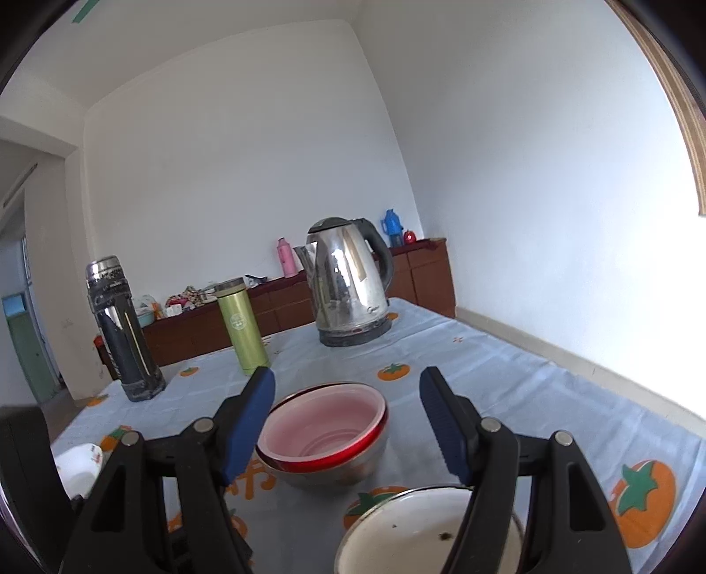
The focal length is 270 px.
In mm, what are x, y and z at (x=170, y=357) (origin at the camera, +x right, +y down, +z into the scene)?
(-1591, 508, 2071)

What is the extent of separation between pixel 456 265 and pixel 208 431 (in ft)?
8.092

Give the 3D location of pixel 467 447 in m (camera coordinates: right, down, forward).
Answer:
(0.038, 0.044, 0.068)

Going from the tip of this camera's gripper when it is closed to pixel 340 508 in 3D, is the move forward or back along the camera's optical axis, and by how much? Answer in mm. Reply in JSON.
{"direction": "forward", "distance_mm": 52}

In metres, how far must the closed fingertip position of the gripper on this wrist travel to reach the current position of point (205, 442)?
0.076

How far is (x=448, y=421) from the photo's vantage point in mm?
82

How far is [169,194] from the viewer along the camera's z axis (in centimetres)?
214.6

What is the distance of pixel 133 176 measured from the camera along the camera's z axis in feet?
6.566

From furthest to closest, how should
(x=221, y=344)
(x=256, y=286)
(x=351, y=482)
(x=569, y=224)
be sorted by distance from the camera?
(x=256, y=286), (x=221, y=344), (x=569, y=224), (x=351, y=482)

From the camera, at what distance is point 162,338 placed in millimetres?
2028

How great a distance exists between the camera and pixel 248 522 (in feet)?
0.566

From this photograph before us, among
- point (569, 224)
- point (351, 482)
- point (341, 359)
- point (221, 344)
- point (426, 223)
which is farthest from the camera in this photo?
point (426, 223)

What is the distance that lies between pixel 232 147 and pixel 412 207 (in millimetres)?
1956

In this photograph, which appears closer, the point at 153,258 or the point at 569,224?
the point at 569,224

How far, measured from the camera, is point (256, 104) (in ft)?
7.004

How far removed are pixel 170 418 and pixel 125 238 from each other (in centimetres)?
281.0

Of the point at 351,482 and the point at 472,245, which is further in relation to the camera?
the point at 472,245

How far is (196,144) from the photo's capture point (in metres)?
2.100

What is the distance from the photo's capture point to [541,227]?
1.235 meters

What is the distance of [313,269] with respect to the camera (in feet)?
1.730

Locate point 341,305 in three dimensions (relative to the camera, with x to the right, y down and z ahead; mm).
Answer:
(-6, 7, 530)

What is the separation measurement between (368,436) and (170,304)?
264.1 cm

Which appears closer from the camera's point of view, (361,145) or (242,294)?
(242,294)

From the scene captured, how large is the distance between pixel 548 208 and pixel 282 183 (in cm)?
222.4

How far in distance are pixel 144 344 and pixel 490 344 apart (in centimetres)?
68.2

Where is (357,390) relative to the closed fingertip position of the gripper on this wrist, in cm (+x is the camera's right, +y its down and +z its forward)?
(1.1, 5.0, 12.7)

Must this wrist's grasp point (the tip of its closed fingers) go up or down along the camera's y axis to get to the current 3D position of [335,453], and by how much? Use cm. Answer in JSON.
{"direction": "down", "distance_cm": 6.8}
